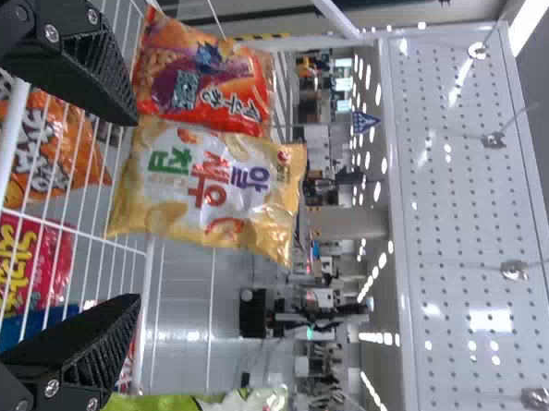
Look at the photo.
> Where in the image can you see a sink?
not in frame
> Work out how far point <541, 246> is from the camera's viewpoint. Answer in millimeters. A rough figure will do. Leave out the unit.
444
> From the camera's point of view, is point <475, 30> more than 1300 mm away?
no
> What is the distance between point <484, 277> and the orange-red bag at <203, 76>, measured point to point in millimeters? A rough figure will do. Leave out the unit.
456
